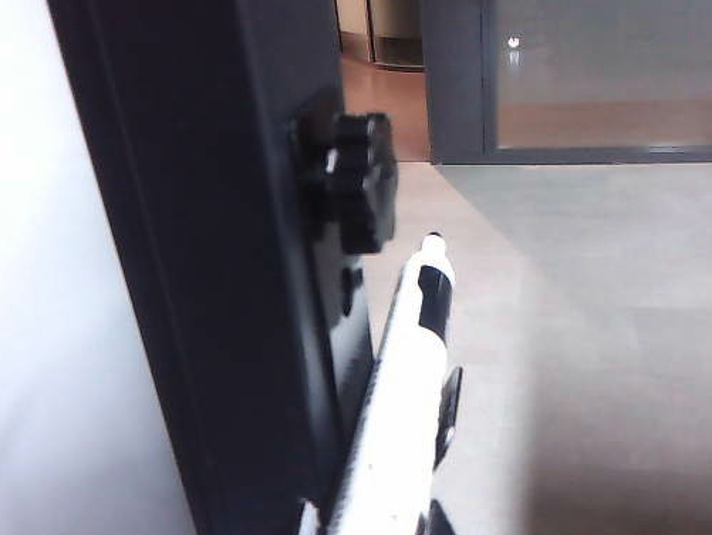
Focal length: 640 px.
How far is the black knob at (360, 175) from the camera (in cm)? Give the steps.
Real size ≈ 2.1 cm
Opposite edges: (360, 115), (360, 252)
Size in pixels = 252 - 115 = 137 px
Distance = focal length × real size / size in pixels = 640 × 2.1 / 137 = 9.8 cm
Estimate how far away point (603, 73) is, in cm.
273.3
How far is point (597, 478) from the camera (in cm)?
129.7
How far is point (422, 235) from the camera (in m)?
2.331
